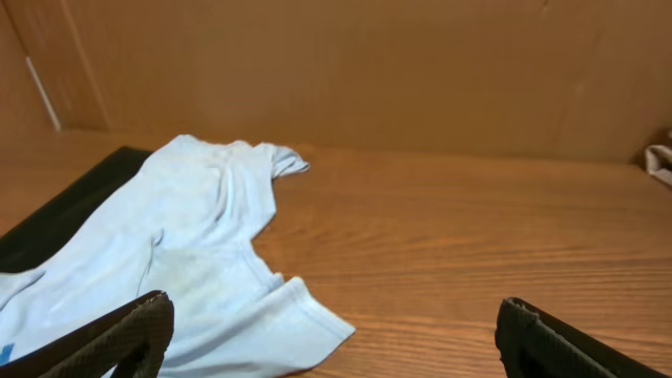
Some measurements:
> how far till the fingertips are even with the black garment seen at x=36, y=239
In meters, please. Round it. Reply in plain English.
The black garment seen at x=36, y=239 lies ahead of the gripper tips, along the gripper axis, by 0.22 m.
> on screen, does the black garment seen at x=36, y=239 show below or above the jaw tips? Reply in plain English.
In the photo, the black garment seen at x=36, y=239 is above the jaw tips.
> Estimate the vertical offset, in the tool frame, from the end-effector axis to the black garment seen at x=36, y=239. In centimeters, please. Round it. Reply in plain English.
For the arm to point straight at the black garment seen at x=36, y=239, its up/down shift in the end effector's frame is 13 cm down.
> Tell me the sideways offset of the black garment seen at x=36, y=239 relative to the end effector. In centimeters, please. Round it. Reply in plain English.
The arm's lateral step to align the jaws with the black garment seen at x=36, y=239 is 31 cm to the left.
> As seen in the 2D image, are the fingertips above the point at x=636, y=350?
Yes.
